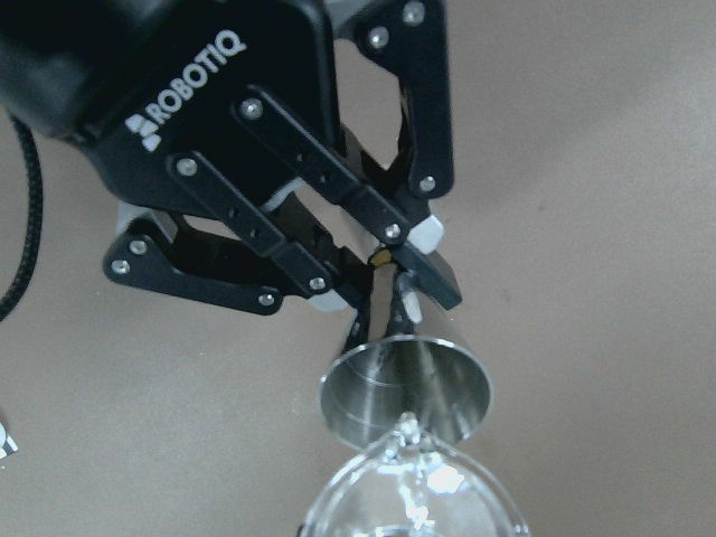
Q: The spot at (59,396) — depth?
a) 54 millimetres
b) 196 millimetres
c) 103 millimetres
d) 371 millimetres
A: d
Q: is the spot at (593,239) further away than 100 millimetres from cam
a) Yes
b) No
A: a
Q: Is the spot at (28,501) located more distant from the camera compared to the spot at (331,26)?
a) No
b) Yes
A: b
